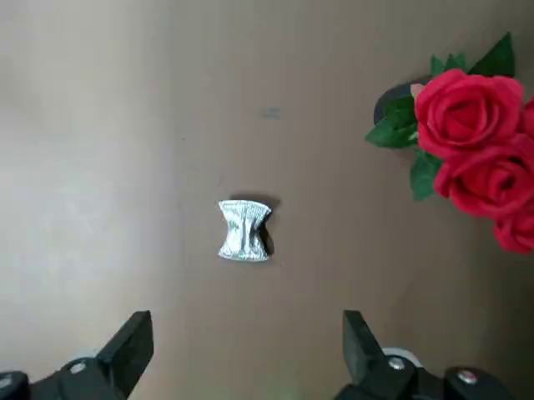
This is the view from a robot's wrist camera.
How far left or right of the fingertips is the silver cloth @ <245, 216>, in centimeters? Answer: 3.3 cm to the left.
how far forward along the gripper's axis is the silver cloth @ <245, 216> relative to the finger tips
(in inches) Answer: 16.8 in.
